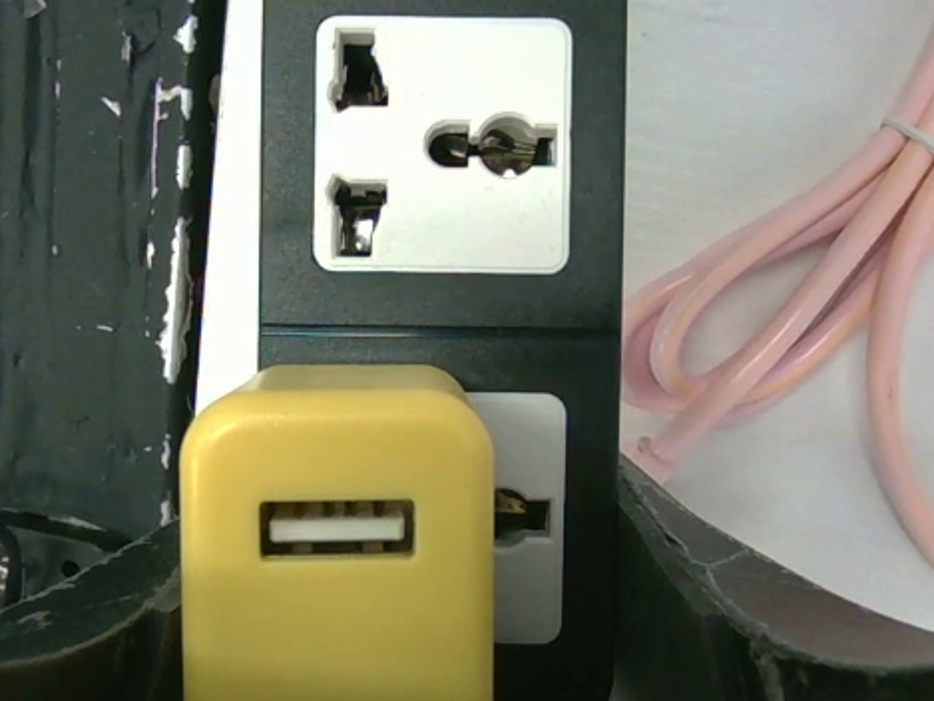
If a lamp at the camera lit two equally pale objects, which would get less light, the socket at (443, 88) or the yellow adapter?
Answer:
The socket
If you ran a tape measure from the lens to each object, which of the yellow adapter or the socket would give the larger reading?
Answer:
The socket
